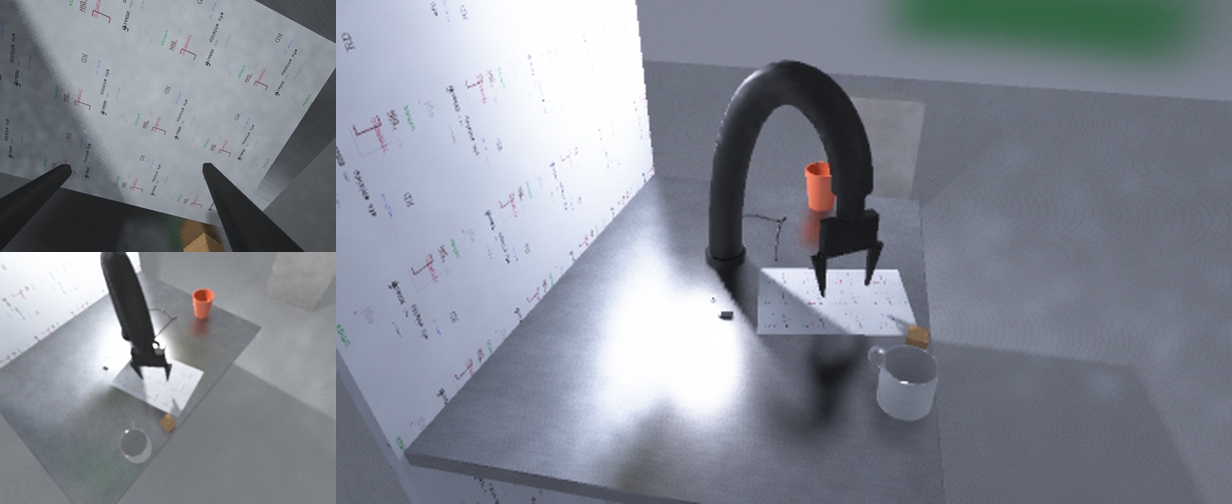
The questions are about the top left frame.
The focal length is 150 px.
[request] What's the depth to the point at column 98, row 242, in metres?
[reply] about 0.178 metres
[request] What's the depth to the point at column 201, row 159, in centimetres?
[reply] about 15.0 centimetres
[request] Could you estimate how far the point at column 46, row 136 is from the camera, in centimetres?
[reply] about 13.5 centimetres
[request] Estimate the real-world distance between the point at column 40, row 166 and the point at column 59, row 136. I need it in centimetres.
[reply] about 3.9 centimetres
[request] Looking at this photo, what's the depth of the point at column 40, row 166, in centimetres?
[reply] about 14.4 centimetres
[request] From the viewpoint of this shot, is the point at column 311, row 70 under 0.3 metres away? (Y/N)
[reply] Y
